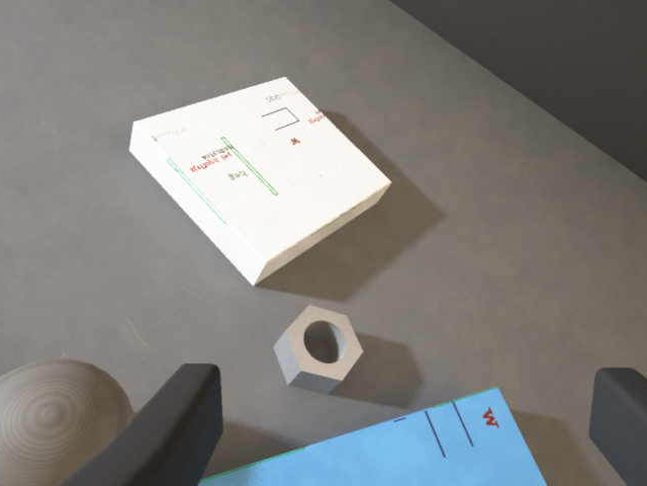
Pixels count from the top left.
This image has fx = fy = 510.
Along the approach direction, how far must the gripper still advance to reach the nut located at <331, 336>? around 17.3 cm
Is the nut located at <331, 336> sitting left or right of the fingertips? left
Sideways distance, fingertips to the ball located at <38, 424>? left: 11.1 cm
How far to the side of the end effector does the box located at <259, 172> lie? left: 7.0 cm
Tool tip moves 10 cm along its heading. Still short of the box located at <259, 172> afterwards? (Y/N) Y
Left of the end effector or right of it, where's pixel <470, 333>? right
